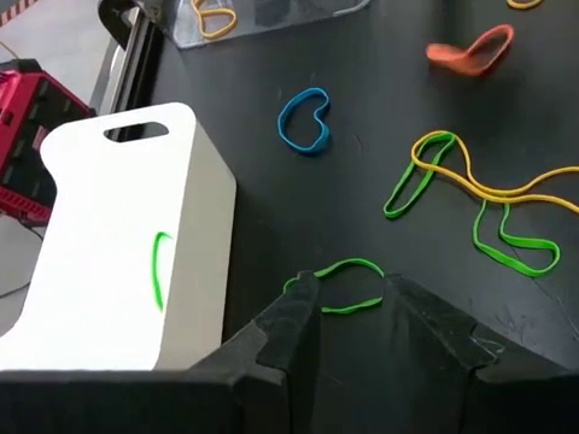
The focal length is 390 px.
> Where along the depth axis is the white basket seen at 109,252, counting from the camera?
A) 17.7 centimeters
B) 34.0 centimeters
B
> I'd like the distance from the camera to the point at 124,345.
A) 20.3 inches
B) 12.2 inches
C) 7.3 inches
B
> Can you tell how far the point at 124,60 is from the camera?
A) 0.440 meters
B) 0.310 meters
A
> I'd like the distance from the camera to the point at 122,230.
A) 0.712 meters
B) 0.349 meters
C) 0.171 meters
B
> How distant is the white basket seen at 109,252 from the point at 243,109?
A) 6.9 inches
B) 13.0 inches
A
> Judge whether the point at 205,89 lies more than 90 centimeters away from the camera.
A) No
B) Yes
A
